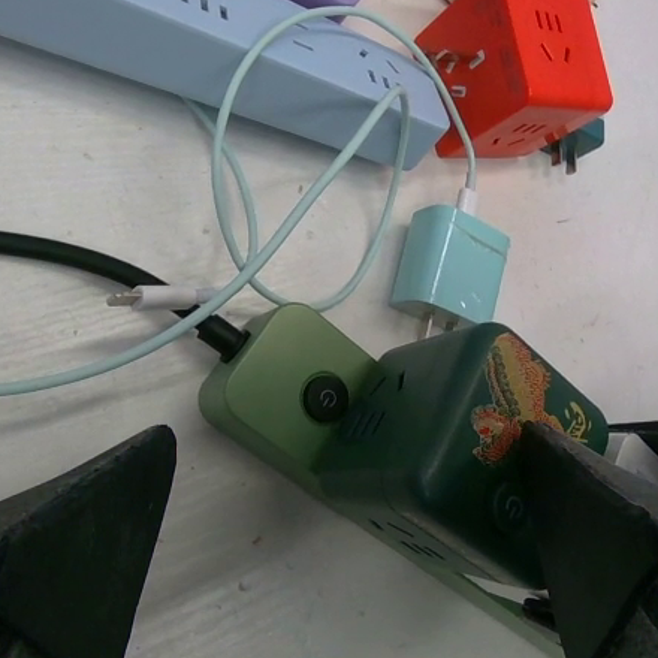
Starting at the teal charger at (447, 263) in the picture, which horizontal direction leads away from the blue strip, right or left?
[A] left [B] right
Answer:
B
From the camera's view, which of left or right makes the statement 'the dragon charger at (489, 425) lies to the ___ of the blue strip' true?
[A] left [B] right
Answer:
B
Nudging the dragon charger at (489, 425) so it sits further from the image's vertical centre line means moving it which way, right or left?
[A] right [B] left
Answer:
A
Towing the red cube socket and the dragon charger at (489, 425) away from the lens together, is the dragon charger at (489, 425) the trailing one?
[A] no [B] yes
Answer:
B
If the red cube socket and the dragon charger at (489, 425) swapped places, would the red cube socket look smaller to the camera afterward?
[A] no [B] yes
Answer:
A
